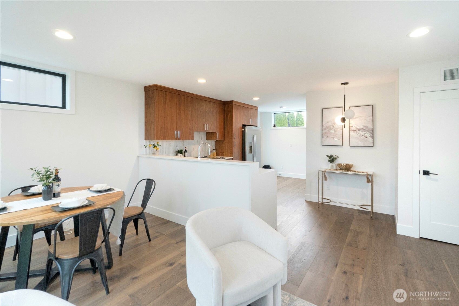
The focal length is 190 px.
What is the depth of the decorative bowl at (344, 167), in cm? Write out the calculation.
Opposite edges: (336, 165), (353, 165)
True span ≈ 34.0 cm
Span in pixels = 353 − 336 = 17 px
Depth = focal length × true span ÷ span in pixels = 190 × 34.0 ÷ 17 = 380.0 cm
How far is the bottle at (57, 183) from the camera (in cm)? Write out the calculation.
Opposite edges: (56, 168), (56, 197)
True span ≈ 33.3 cm
Span in pixels = 197 − 168 = 29 px
Depth = focal length × true span ÷ span in pixels = 190 × 33.3 ÷ 29 = 218.2 cm
